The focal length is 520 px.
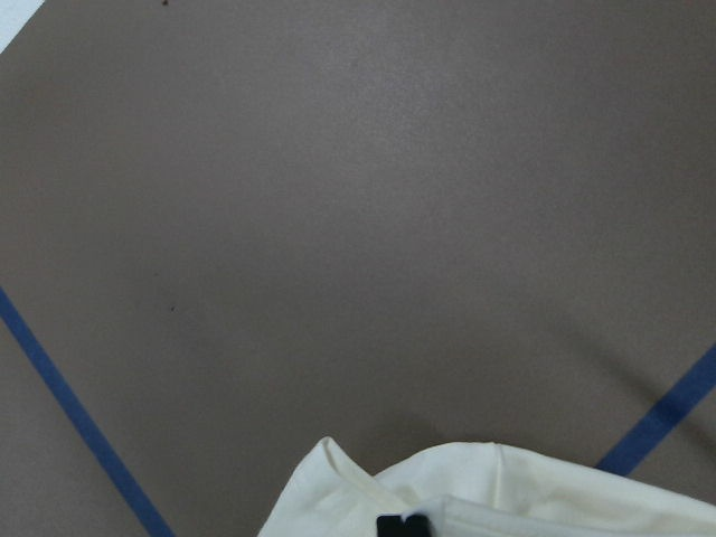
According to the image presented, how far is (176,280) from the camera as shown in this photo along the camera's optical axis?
10.44 inches

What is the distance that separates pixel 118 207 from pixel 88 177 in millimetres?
29

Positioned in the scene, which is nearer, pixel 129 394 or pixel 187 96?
pixel 129 394

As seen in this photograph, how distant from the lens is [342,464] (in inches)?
8.73

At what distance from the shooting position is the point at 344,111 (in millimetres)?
255

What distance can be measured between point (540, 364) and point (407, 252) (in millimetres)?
73

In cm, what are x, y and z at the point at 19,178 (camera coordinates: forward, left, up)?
(30.7, 20.2, 5.3)

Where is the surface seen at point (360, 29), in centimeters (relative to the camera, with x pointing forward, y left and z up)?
(26.1, -0.1, 12.0)

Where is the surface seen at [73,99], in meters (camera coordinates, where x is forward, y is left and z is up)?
(0.306, 0.170, 0.100)

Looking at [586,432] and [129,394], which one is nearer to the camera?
[586,432]

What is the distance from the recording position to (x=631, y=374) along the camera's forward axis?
0.198m

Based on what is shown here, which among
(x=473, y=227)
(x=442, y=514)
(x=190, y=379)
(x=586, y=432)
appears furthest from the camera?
(x=190, y=379)

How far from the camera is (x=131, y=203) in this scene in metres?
0.281

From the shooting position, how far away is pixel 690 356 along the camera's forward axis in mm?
193

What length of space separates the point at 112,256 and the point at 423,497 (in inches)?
7.85

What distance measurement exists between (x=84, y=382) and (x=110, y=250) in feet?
0.231

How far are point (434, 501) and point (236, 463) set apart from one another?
107mm

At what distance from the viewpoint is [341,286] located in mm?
240

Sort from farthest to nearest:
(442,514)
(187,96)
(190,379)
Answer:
(187,96), (190,379), (442,514)

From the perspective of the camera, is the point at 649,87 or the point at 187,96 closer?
the point at 649,87

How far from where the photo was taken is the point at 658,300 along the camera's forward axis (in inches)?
7.89

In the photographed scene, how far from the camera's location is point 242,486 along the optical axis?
235 mm

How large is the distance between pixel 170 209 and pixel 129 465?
0.130 meters
